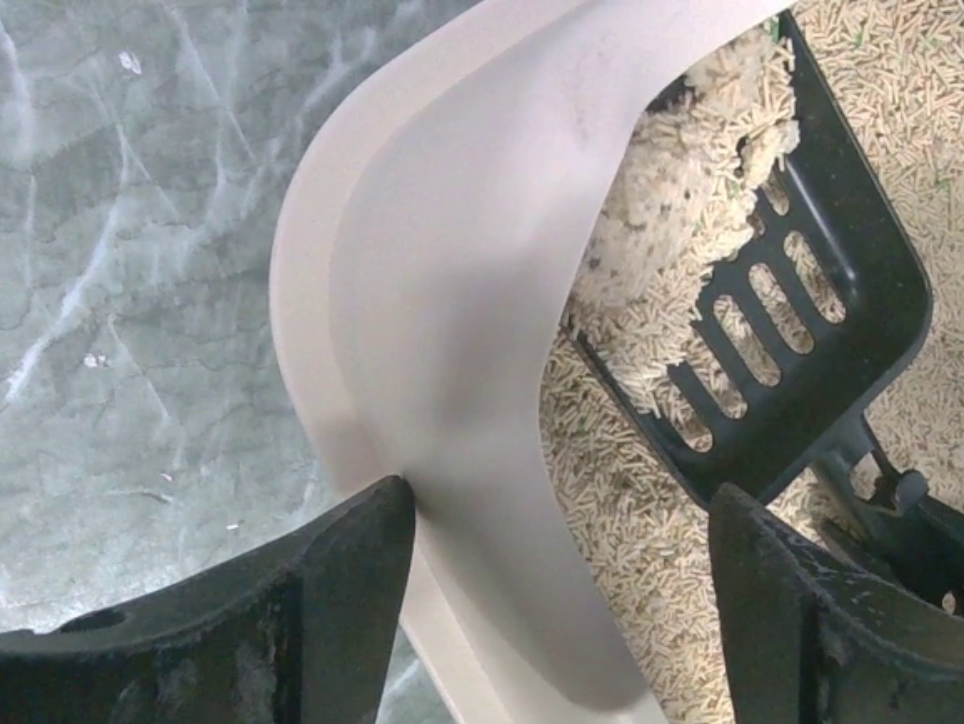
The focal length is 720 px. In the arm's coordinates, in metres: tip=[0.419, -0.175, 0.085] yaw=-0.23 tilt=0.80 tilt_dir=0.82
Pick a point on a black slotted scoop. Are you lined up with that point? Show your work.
Black slotted scoop: at (801, 429)
Spot straight below the gripper: (457, 415)
Error right in the picture ~ 0.096 m
Error up in the picture ~ -0.005 m
Picture right, in the arm's axes = (cos(yaw), sin(yaw)) = (cos(-0.23), sin(-0.23)) = (0.974, -0.228)
Picture up, in the arm's axes = (-sin(yaw), cos(yaw)) = (0.228, 0.974)
Move = error right * picture right + error up * picture up = 0.096 * (0.974, -0.228) + (-0.005) * (0.228, 0.974) = (0.092, -0.027) m
Goal = tip + move = (0.419, -0.175) + (0.092, -0.027) = (0.511, -0.202) m
Distance to move = sqrt(0.092**2 + (-0.027)**2) = 0.096 m
Lined up (within 0.02 m)? 0.096 >= 0.02, so no
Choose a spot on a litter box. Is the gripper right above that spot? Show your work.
Litter box: at (461, 159)
Spot straight below the gripper: (457, 415)
Error right in the picture ~ -0.026 m
Error up in the picture ~ 0.061 m
Picture right, in the arm's axes = (cos(yaw), sin(yaw)) = (cos(-0.23), sin(-0.23)) = (0.974, -0.228)
Picture up, in the arm's axes = (-sin(yaw), cos(yaw)) = (0.228, 0.974)
Move = error right * picture right + error up * picture up = -0.026 * (0.974, -0.228) + 0.061 * (0.228, 0.974) = (-0.011, 0.065) m
Goal = tip + move = (0.419, -0.175) + (-0.011, 0.065) = (0.408, -0.110) m
Distance to move = sqrt((-0.011)**2 + 0.065**2) = 0.066 m
Lined up (within 0.02 m)? 0.066 >= 0.02, so no
